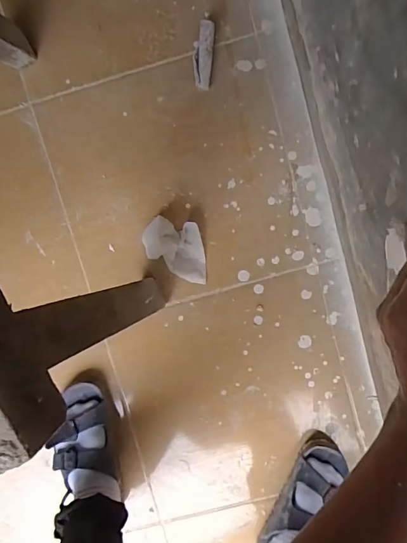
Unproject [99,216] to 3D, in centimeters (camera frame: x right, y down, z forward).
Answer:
(-18.6, -9.8, 70.8)

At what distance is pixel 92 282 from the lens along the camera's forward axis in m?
0.715

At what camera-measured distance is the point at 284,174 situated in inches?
26.88

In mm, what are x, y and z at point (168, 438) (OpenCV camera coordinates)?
(-67, 316, 749)

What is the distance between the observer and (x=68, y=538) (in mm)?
574

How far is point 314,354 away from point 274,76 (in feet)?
1.598

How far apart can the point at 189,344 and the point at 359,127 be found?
44.7cm

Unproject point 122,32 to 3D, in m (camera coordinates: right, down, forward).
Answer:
(-0.136, -0.399, 0.661)

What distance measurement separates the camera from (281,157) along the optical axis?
68.1 cm

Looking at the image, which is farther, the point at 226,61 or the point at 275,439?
the point at 275,439

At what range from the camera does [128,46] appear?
66.7 centimetres

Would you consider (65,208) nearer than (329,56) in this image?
No

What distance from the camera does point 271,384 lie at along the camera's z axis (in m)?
0.725

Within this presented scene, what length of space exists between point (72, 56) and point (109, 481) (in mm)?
730

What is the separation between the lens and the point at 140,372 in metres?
0.733

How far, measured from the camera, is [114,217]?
70.5 cm

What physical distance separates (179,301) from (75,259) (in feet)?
0.664

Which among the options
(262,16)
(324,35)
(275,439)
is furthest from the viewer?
(275,439)

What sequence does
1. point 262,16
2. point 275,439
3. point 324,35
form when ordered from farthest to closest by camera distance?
point 275,439
point 262,16
point 324,35

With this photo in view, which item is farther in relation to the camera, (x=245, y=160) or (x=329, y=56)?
(x=245, y=160)

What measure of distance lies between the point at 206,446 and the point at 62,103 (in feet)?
2.194

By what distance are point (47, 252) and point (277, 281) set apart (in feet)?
1.373

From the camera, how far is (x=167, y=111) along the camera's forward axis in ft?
2.229
